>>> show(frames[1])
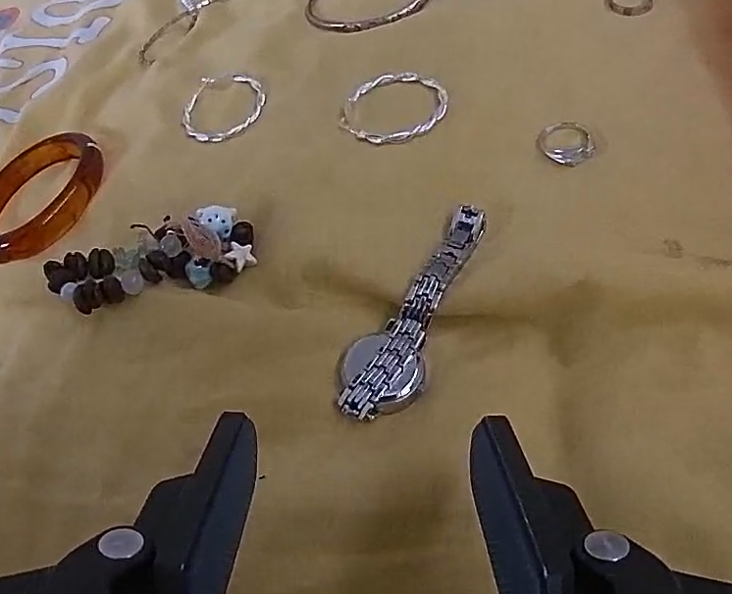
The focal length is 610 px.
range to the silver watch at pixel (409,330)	6.5 inches.
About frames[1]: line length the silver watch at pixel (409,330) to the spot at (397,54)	5.3 inches.
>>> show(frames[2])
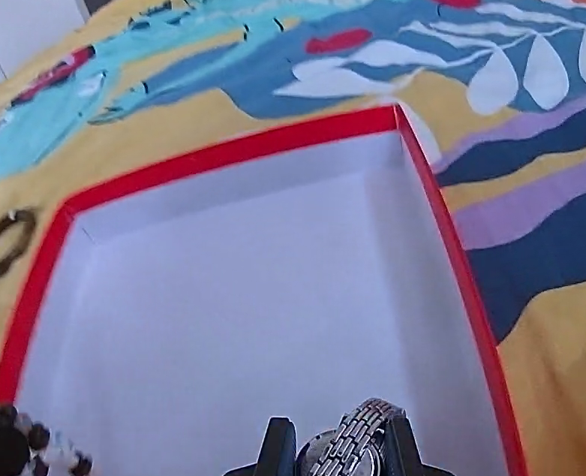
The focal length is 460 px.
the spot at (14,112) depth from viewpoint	26.1 inches.
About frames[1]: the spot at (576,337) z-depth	5.9 inches.
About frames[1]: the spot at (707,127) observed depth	6.9 inches.
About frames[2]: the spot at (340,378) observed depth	6.8 inches.
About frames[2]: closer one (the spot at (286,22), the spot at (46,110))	The spot at (286,22).
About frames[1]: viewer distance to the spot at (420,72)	9.0 inches.
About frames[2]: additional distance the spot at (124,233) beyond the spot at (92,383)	2.9 inches.
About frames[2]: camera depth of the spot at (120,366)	8.1 inches.
